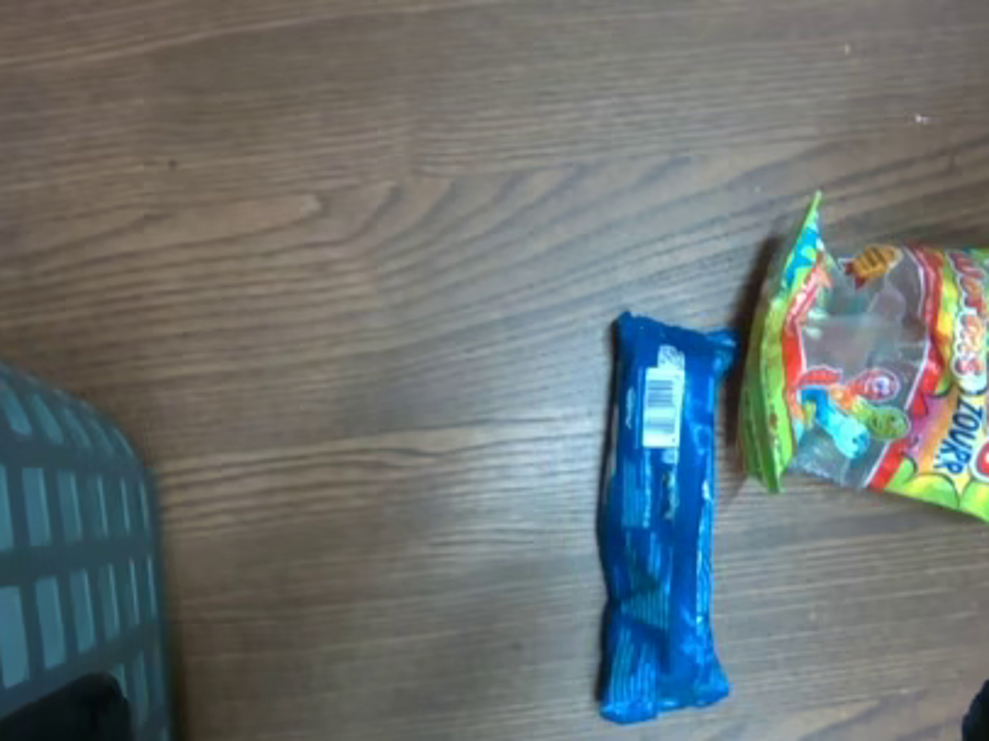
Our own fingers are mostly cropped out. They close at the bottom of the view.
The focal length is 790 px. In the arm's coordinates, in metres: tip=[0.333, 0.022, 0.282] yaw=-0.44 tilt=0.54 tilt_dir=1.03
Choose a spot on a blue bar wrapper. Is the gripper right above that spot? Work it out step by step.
Blue bar wrapper: pixel (661, 678)
Where the gripper would land: (497, 559)
Offset right in the image ≈ 0.077 m
Offset up in the image ≈ -0.053 m
Image right, in the arm's axes = (cos(yaw), sin(yaw)) = (cos(-0.44), sin(-0.44)) = (0.905, -0.426)
Image up, in the arm's axes = (-sin(yaw), cos(yaw)) = (0.426, 0.905)
Move = offset right × image right + offset up × image up = 0.077 × (0.905, -0.426) + (-0.053) × (0.426, 0.905) = (0.047, -0.081) m
Goal = tip + move = (0.333, 0.022) + (0.047, -0.081) = (0.380, -0.059) m
Distance to move = √(0.047² + (-0.081)²) = 0.094 m
Lined up (within 0.02 m)? 0.094 ≥ 0.02, so no
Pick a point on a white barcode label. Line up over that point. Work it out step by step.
White barcode label: pixel (666, 379)
Where the gripper would land: (497, 559)
Offset right in the image ≈ 0.077 m
Offset up in the image ≈ 0.086 m
Image right, in the arm's axes = (cos(yaw), sin(yaw)) = (cos(-0.44), sin(-0.44)) = (0.905, -0.426)
Image up, in the arm's axes = (-sin(yaw), cos(yaw)) = (0.426, 0.905)
Move = offset right × image right + offset up × image up = 0.077 × (0.905, -0.426) + 0.086 × (0.426, 0.905) = (0.106, 0.045) m
Goal = tip + move = (0.333, 0.022) + (0.106, 0.045) = (0.439, 0.067) m
Distance to move = √(0.106² + 0.045²) = 0.115 m
Already lined up (within 0.02 m)? 0.115 ≥ 0.02, so no
